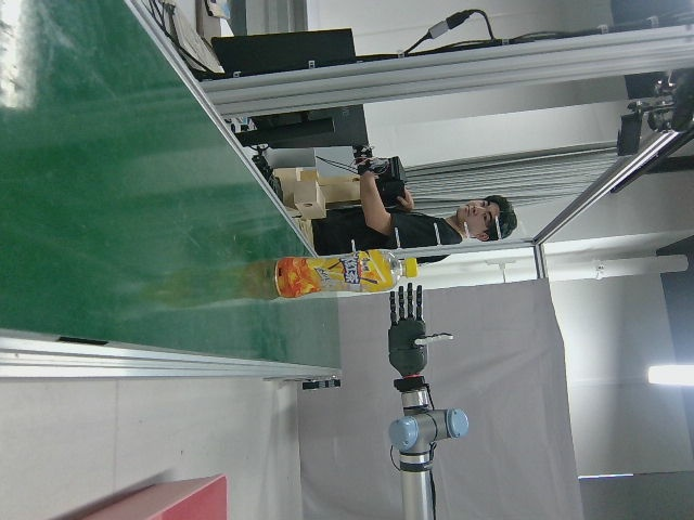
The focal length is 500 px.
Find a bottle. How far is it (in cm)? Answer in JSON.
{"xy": [374, 270], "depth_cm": 81.4}
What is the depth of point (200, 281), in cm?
46.0
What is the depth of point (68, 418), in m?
0.571
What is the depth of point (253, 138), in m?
1.340
